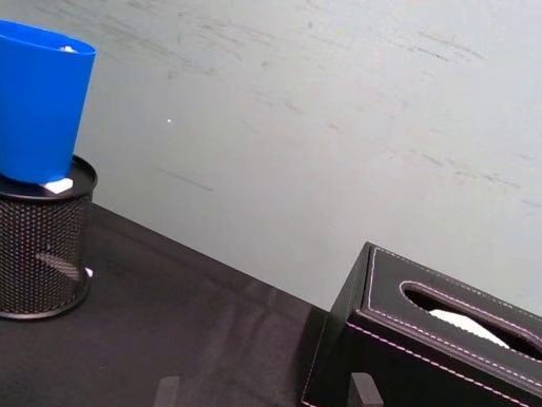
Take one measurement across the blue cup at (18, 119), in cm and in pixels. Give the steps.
True span: about 9.5 cm
Opposite edges: (8, 177), (36, 26)
Span in the image = sqrt((36 - 8)^2 + (177 - 26)^2) = 154 px
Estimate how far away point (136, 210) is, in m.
0.812
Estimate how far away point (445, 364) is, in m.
0.250
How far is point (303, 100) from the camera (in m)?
0.642
